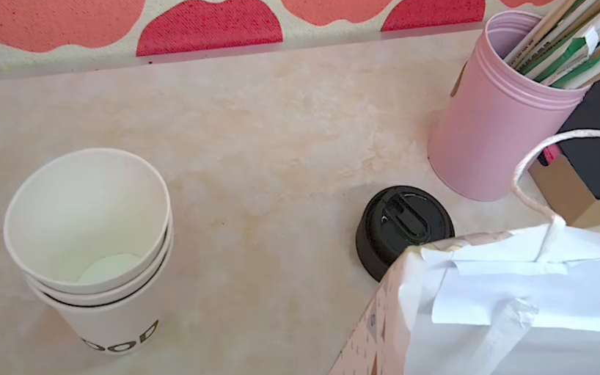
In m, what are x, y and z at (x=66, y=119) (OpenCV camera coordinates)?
(-0.234, -0.065, 0.511)

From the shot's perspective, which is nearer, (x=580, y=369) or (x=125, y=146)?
(x=580, y=369)

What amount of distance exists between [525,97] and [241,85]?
0.31 m

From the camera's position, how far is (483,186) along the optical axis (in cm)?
51.5

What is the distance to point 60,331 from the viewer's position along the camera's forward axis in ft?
1.31

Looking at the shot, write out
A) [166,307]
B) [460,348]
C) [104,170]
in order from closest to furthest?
[460,348]
[104,170]
[166,307]

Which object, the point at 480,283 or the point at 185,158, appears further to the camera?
the point at 185,158

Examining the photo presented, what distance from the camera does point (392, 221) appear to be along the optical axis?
448 millimetres

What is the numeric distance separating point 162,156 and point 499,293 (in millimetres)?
382

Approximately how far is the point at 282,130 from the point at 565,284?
0.38 meters

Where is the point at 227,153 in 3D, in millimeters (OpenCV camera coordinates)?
(-74, -35, 520)

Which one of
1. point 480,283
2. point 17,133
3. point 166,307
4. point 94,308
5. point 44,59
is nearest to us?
point 480,283

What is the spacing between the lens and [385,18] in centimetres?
69.2

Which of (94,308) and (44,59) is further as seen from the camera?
(44,59)

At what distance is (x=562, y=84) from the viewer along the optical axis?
40.6 centimetres

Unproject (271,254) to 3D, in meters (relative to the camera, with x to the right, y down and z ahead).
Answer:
(-0.025, 0.057, 0.462)

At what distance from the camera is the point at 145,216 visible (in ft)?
1.17

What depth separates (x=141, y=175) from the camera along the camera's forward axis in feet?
1.07

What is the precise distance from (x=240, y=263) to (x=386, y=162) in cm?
19.8

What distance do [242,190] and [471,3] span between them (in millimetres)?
478

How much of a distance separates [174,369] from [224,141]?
0.22m

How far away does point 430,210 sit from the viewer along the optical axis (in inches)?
18.12

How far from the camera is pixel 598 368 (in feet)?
0.83
